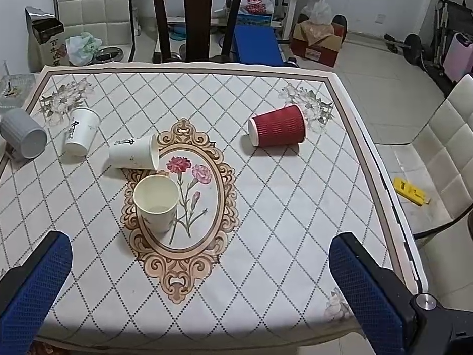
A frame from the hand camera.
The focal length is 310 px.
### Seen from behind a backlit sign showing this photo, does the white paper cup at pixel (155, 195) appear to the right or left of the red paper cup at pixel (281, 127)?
right

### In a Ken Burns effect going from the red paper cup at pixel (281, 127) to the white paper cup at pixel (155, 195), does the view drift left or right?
left

